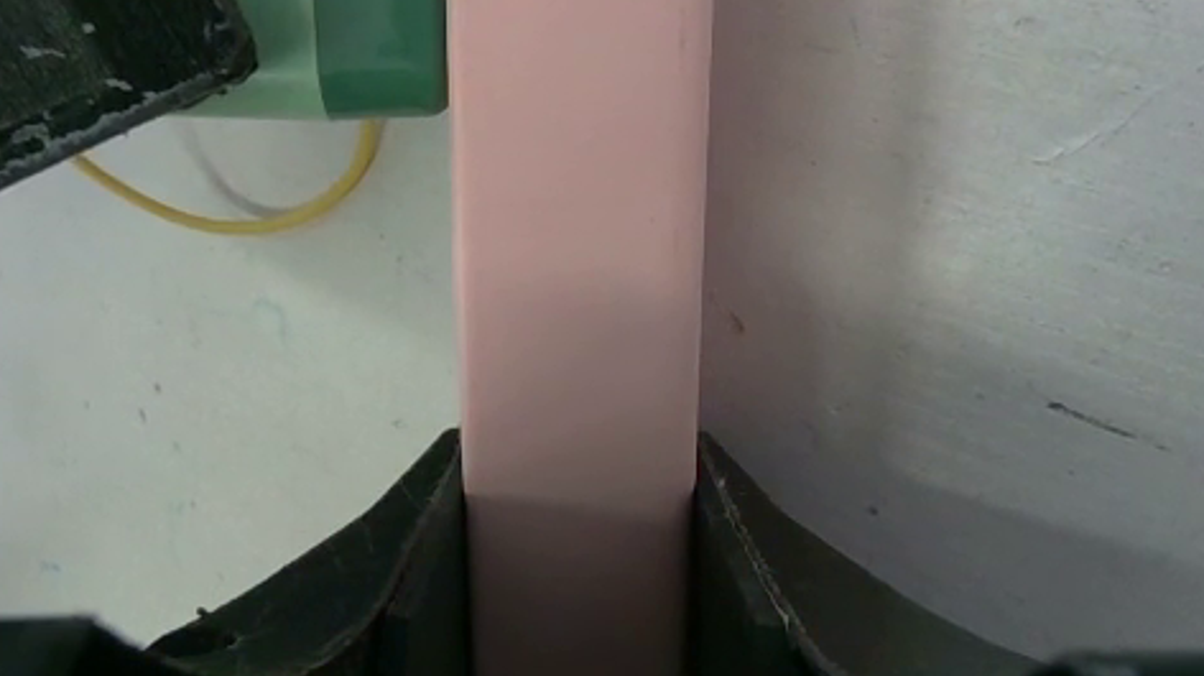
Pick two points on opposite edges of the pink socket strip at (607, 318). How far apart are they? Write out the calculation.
Actual span ~ 2.5 cm
Opposite edges: (460, 318), (700, 318)
Span in pixels = 700 - 460 = 240 px
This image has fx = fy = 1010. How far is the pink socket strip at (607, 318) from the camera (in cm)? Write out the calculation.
Depth = focal length * actual span / span in pixels = 1010 * 2.5 / 240 = 10.5 cm
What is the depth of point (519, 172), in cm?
10.0
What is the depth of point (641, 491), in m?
0.111
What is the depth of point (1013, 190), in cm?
11.1
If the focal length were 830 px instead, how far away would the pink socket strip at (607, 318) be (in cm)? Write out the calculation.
Depth = focal length * actual span / span in pixels = 830 * 2.5 / 240 = 8.6 cm
